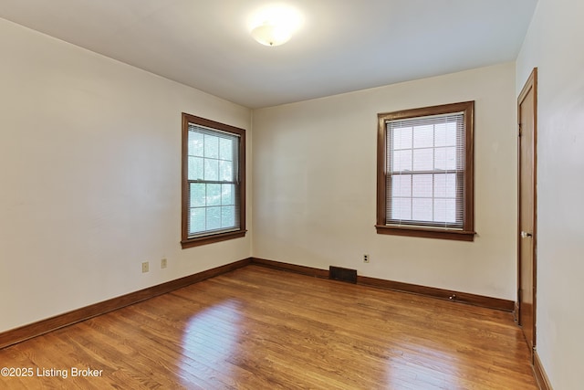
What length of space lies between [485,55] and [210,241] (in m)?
3.90

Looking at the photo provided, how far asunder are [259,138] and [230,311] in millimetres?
2819

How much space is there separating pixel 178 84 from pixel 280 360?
3306mm

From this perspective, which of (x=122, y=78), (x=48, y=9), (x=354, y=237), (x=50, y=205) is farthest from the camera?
(x=354, y=237)

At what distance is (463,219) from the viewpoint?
3.23 meters

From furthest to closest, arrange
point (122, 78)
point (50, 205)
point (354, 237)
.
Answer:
point (354, 237) > point (122, 78) > point (50, 205)

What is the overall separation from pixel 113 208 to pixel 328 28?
2.70 meters

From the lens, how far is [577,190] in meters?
1.34

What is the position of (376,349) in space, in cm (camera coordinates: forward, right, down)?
(226, 66, 121)

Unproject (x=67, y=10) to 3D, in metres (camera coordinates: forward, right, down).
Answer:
(2.17, -1.69, -1.39)

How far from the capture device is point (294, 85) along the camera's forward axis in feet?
12.2

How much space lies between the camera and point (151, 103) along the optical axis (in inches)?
131

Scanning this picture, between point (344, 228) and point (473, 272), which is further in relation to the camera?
point (344, 228)

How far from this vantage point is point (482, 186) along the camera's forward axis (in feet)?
10.2

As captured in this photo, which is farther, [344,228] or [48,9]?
[344,228]

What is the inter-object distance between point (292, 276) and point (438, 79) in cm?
320

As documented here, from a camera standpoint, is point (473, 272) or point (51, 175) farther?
point (473, 272)

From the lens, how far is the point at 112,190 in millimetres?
2971

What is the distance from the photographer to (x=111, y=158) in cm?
297

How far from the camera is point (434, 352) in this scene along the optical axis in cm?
223

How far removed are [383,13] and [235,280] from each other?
11.4 feet

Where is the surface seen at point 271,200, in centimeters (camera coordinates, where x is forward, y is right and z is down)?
(468, -33, 9)

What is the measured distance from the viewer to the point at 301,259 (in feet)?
14.4
